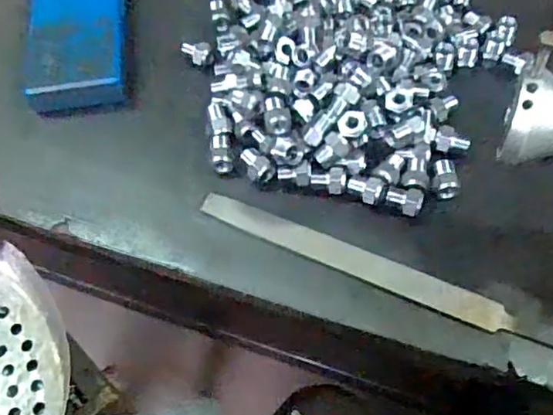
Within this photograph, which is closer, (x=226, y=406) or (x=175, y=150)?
(x=175, y=150)

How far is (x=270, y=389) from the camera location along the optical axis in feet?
3.034

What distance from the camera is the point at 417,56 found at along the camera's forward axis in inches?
21.11

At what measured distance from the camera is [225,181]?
51.1 cm

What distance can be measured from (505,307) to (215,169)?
0.261m

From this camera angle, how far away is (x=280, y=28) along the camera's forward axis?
54.1 centimetres

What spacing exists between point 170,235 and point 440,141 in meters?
0.243

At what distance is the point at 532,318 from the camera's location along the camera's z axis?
1.395 feet

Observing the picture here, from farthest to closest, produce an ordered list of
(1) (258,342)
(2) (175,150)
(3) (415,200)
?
(1) (258,342) > (2) (175,150) > (3) (415,200)

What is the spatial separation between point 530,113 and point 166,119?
1.134 feet

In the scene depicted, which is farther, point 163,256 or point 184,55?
point 184,55

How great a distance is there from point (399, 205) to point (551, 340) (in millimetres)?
151

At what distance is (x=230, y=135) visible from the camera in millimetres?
520

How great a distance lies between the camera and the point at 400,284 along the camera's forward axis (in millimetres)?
446

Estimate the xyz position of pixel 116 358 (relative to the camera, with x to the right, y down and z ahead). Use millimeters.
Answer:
(-286, 272, 1028)

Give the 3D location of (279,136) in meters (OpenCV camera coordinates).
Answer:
(0.003, -0.059, 0.498)

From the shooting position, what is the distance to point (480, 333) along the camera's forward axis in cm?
42.2

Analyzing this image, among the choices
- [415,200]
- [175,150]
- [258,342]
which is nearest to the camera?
[415,200]

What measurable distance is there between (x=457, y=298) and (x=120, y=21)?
1.376 ft

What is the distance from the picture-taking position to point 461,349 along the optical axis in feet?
1.383

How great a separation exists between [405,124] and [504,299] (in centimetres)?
16.1

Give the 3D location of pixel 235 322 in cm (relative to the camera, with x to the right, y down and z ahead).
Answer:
(-6.8, 19.1, 95.2)

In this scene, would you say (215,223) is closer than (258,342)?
Yes
